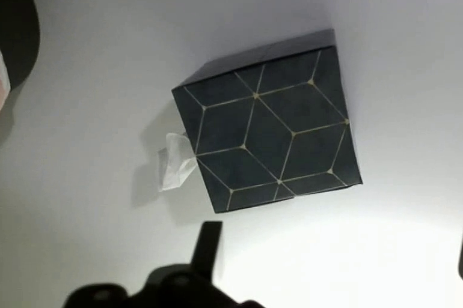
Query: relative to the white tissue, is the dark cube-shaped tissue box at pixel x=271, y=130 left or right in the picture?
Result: right
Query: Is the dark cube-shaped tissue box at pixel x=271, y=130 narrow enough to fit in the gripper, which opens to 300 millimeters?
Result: yes
